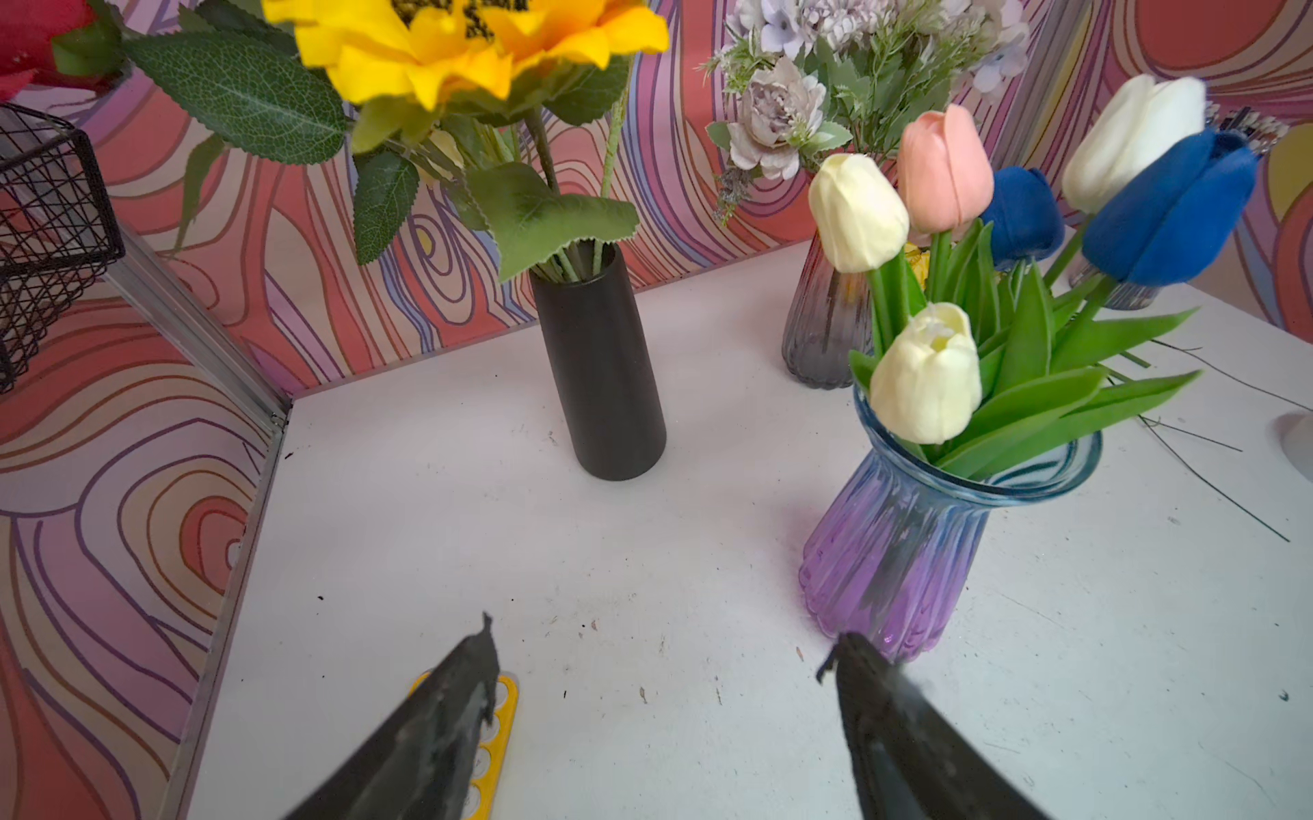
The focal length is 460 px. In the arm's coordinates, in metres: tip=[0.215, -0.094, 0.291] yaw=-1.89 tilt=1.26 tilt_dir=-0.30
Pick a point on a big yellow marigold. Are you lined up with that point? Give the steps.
Big yellow marigold: at (417, 49)
Going straight down, the gripper lands at: (690, 819)
Gap right in the picture ≈ -0.042 m
Gap up in the picture ≈ 0.081 m
Picture right, in the arm's axes = (cos(yaw), sin(yaw)) = (cos(-1.89), sin(-1.89)) = (-0.314, -0.949)
Picture up, in the arm's axes = (-sin(yaw), cos(yaw)) = (0.949, -0.314)
Move = gap right · picture right + gap up · picture up = -0.042 · (-0.314, -0.949) + 0.081 · (0.949, -0.314) = (0.090, 0.014) m
Target = tip + move = (0.215, -0.094) + (0.090, 0.014) = (0.305, -0.080) m
Length of the move = √(0.090² + 0.014²) = 0.091 m
Lined up (within 0.02 m)? 0.091 ≥ 0.02, so no
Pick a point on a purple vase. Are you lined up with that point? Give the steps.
Purple vase: at (891, 544)
Going straight down, the gripper lands at: (690, 819)
Gap right in the picture ≈ 0.121 m
Gap up in the picture ≈ 0.099 m
Picture right, in the arm's axes = (cos(yaw), sin(yaw)) = (cos(-1.89), sin(-1.89)) = (-0.314, -0.949)
Picture up, in the arm's axes = (-sin(yaw), cos(yaw)) = (0.949, -0.314)
Move = gap right · picture right + gap up · picture up = 0.121 · (-0.314, -0.949) + 0.099 · (0.949, -0.314) = (0.056, -0.146) m
Target = tip + move = (0.215, -0.094) + (0.056, -0.146) = (0.271, -0.240) m
Length of the move = √(0.056² + (-0.146)²) = 0.156 m
Lined up (within 0.02 m)? 0.156 ≥ 0.02, so no
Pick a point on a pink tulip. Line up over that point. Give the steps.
Pink tulip: at (946, 175)
Going straight down, the gripper lands at: (690, 819)
Gap right in the picture ≈ 0.115 m
Gap up in the picture ≈ 0.155 m
Picture right, in the arm's axes = (cos(yaw), sin(yaw)) = (cos(-1.89), sin(-1.89)) = (-0.314, -0.949)
Picture up, in the arm's axes = (-sin(yaw), cos(yaw)) = (0.949, -0.314)
Move = gap right · picture right + gap up · picture up = 0.115 · (-0.314, -0.949) + 0.155 · (0.949, -0.314) = (0.111, -0.158) m
Target = tip + move = (0.215, -0.094) + (0.111, -0.158) = (0.326, -0.252) m
Length of the move = √(0.111² + (-0.158)²) = 0.193 m
Lined up already (within 0.02 m)? 0.193 ≥ 0.02, so no
